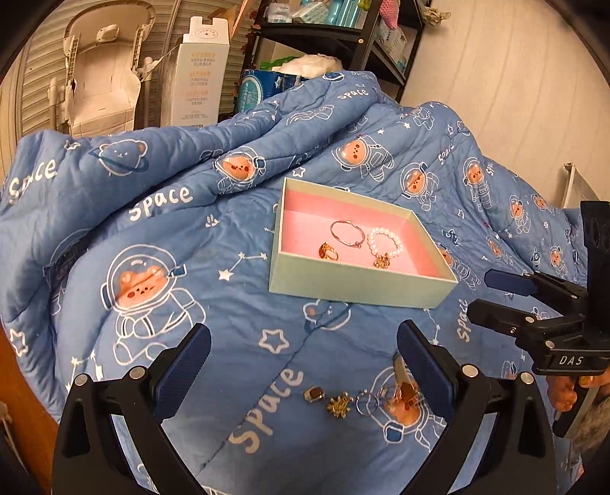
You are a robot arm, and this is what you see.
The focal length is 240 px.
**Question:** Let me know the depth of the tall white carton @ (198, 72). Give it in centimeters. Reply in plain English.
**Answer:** Around 34.5 centimeters.

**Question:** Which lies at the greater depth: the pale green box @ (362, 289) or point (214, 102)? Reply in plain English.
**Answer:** Point (214, 102), I'd say.

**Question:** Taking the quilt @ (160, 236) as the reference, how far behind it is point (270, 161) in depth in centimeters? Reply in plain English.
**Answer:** 12.3 centimeters farther.

